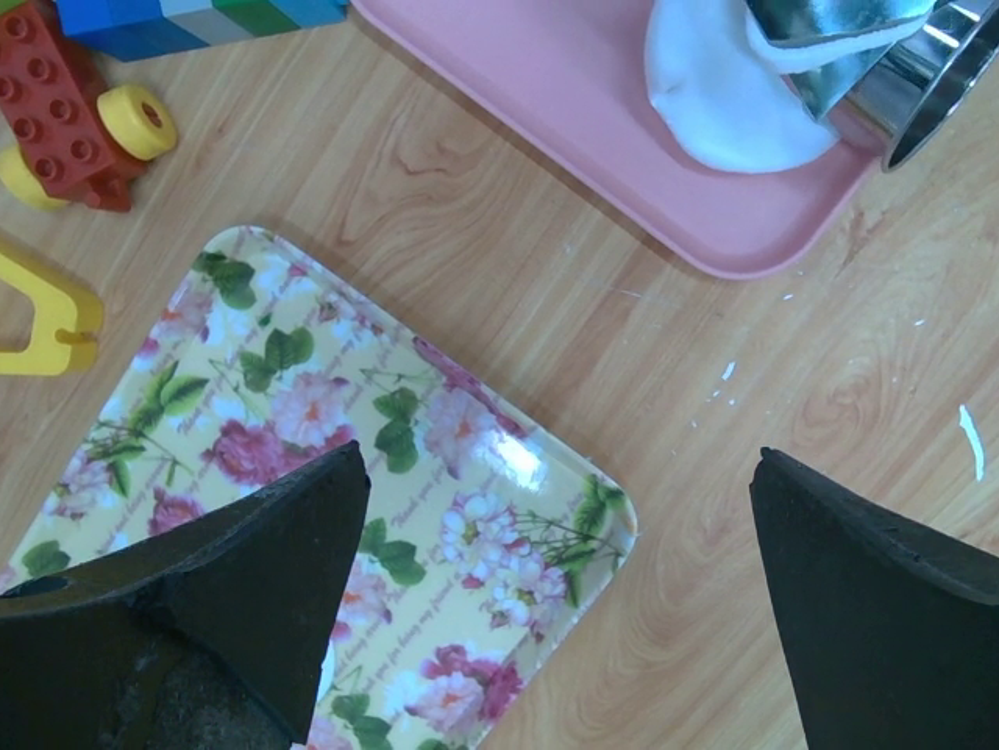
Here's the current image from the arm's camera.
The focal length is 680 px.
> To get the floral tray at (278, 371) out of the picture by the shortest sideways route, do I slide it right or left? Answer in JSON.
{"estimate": "left"}
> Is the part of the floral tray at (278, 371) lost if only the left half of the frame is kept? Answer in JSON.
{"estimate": "no"}
